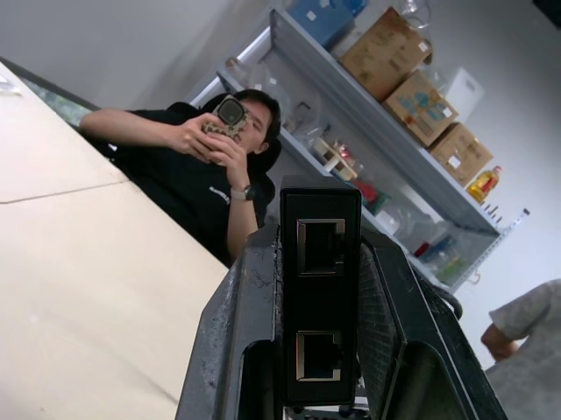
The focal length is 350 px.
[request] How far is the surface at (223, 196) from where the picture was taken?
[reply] The surface at (223, 196) sits 98.2 cm from the camera.
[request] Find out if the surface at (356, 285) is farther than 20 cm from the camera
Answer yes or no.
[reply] no
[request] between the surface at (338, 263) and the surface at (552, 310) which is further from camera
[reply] Seen from the camera, of the surface at (338, 263) and the surface at (552, 310) the further one is the surface at (552, 310).
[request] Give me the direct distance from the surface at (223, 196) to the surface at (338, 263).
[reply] The real-world distance between the surface at (223, 196) and the surface at (338, 263) is approximately 91.4 cm.
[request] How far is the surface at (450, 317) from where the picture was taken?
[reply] Looking through the camera, the surface at (450, 317) is about 6.5 cm away.
